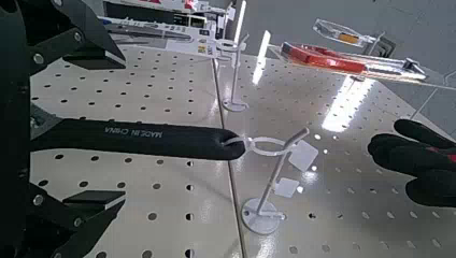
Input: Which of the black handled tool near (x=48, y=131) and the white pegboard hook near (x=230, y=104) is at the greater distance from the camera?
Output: The white pegboard hook.
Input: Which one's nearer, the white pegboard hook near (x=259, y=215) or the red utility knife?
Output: The white pegboard hook.
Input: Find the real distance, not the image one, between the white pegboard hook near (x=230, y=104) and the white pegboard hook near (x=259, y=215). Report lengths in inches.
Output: 6.8 inches.
